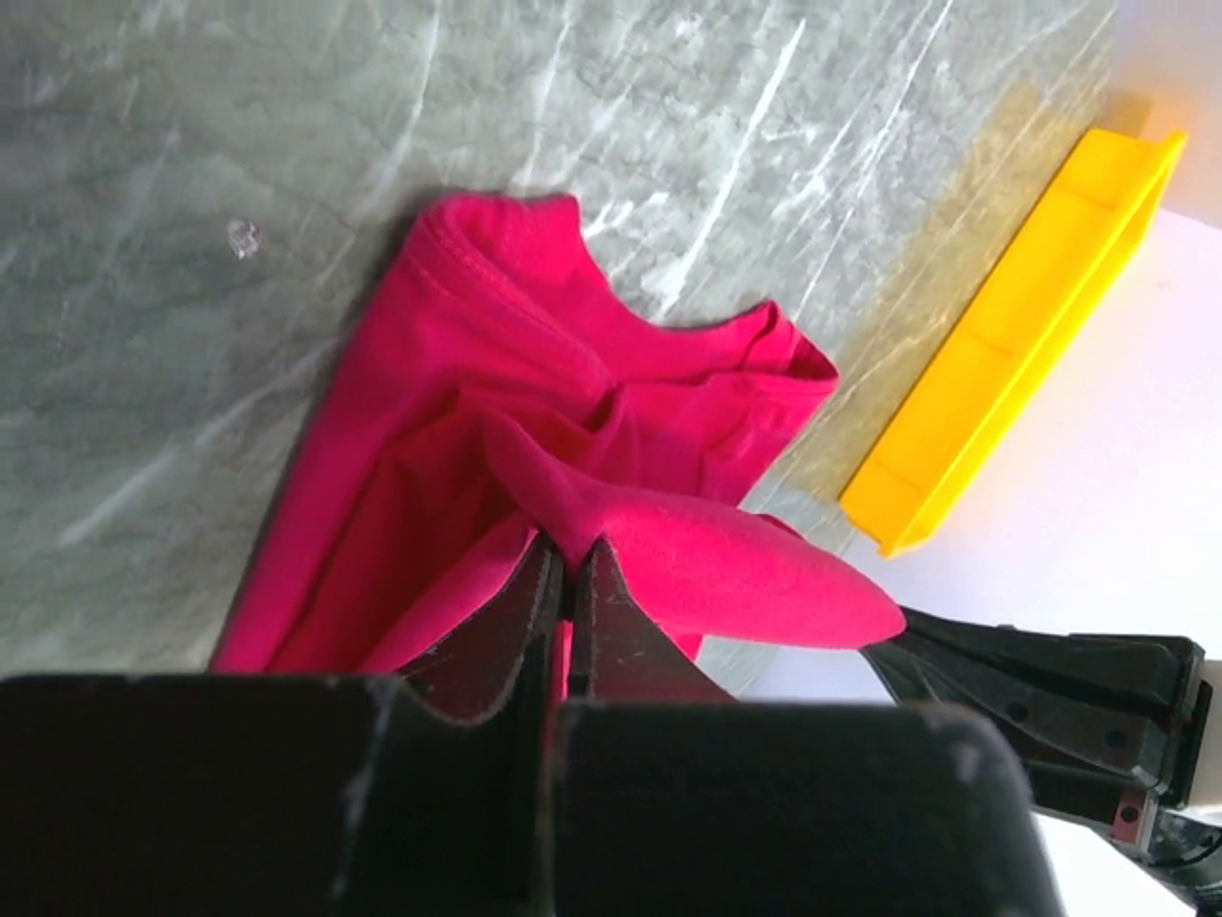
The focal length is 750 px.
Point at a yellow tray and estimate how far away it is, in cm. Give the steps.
Position in the image: (1083, 230)
Edges: (875, 540), (1143, 142)
Size in pixels = sqrt((1143 - 875)**2 + (540 - 142)**2) = 480 px
True size ~ 34.7 cm
Depth = focal length * true size / size in pixels = 750 * 34.7 / 480 = 54.2 cm
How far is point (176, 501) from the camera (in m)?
0.152
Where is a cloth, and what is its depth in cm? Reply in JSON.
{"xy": [520, 390], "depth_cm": 19.5}
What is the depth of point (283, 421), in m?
0.160
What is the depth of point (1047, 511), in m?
0.768
